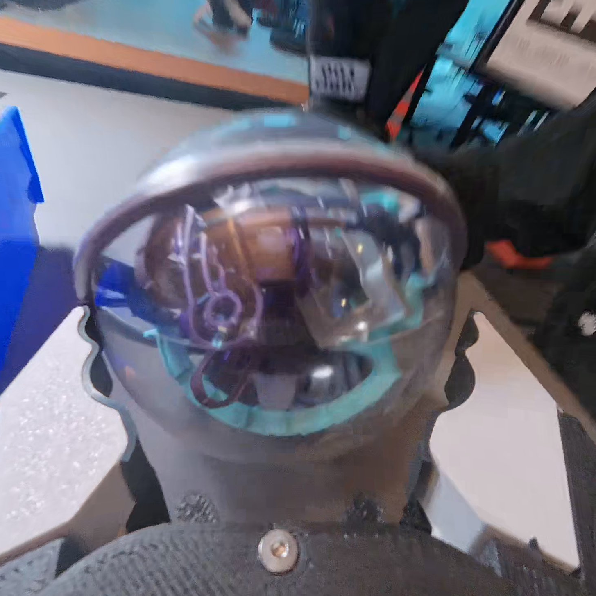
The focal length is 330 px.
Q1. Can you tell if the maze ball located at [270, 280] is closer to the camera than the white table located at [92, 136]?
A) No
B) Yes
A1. B) Yes

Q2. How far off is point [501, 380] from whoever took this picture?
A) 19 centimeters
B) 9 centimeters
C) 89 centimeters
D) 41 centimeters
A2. B) 9 centimeters

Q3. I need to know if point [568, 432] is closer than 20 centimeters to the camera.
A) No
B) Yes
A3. B) Yes

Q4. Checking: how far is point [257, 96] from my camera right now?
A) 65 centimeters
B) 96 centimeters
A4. A) 65 centimeters

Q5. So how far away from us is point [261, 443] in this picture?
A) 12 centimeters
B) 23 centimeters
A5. A) 12 centimeters

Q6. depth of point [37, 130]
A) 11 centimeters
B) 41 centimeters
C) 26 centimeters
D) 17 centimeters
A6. B) 41 centimeters

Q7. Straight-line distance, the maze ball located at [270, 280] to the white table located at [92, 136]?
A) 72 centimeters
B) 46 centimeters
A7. B) 46 centimeters

